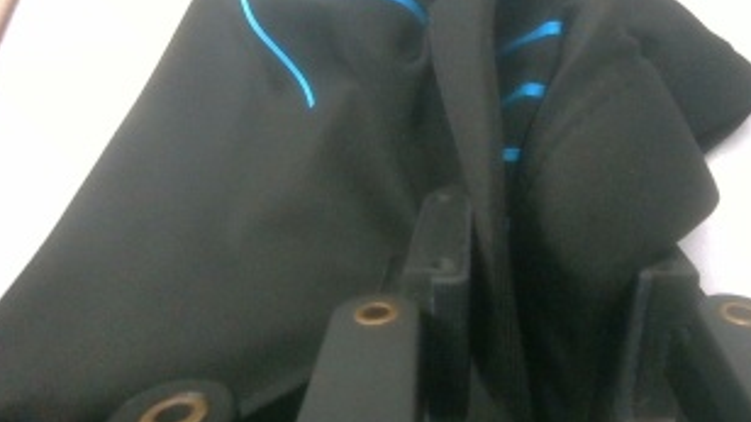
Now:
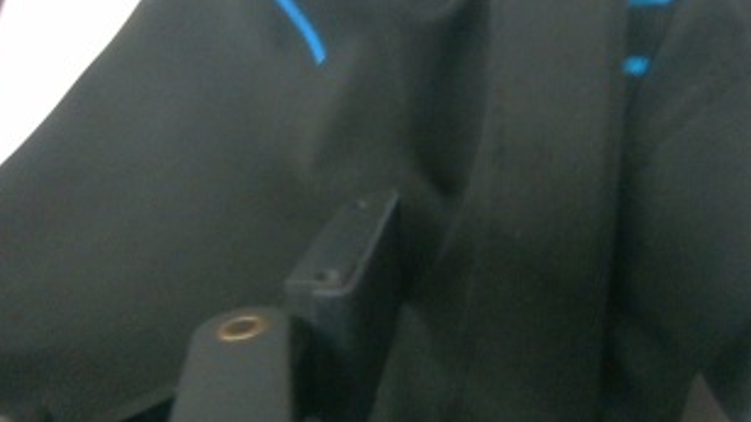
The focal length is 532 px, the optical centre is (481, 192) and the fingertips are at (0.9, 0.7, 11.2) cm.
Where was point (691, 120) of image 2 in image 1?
[576, 129]
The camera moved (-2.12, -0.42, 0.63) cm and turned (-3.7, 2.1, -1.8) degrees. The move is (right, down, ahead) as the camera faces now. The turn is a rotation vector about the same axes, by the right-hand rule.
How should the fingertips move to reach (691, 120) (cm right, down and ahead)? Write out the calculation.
Match in image 1: (576, 129)
Lens distortion: small
Corrected for the turn = (576, 129) rotated by (3.7, -2.1, 1.8) degrees = (559, 97)
Shift in x = 559 − 691 = -132 px
Pixels from centre = 559 − 481 = 78 px
Depth = (focal length × move right − pixels from centre × move ahead) / shift = (532 × (-2.12) − 78 × 0.63) / (-132) = (-1127.84 − 49.14) / (-132) = -1176.98 / (-132) = 8.9 cm
Right of the camera = (x − centre x) × depth / focal length = (691 − 481) × 8.9 / 532 = 3.5 cm
Down from the camera = (y − centre y) × depth / focal length = (120 − 192) × 8.9 / 532 = -1.2 cm
Offset = (right, down, depth) − fingertips = (3.5, -1.2, 8.9) − (0.9, 0.7, 11.2) = (2.6, -1.9, -2.3) cm
Would closing now pinch that exact spot? no
